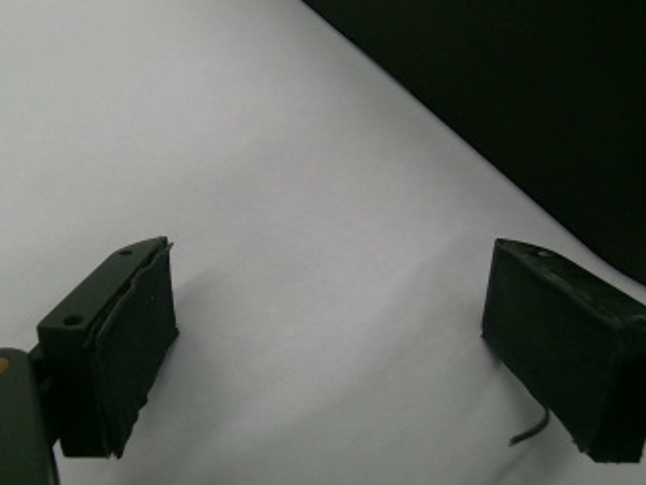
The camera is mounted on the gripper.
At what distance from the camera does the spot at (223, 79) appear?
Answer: 0.156 m.
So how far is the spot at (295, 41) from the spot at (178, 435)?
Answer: 0.141 m.
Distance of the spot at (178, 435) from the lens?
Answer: 0.102 m.
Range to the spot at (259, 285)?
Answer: 0.122 m.
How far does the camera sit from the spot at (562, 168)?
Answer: 0.121 m.
